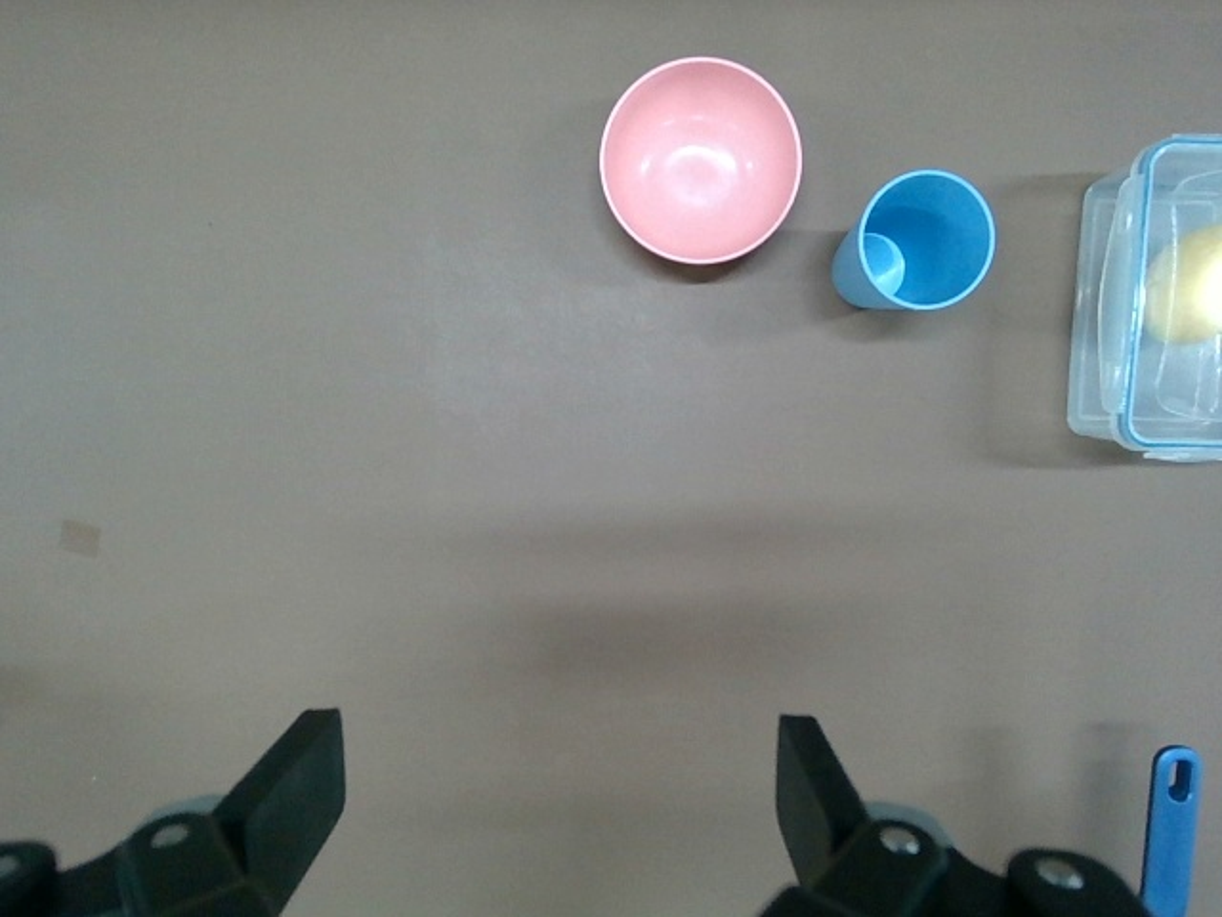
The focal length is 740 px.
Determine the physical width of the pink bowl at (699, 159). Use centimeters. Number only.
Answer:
13.6
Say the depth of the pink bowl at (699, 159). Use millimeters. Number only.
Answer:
528
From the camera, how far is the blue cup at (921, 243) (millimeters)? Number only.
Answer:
510
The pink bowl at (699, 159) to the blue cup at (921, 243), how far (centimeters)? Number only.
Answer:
16.6
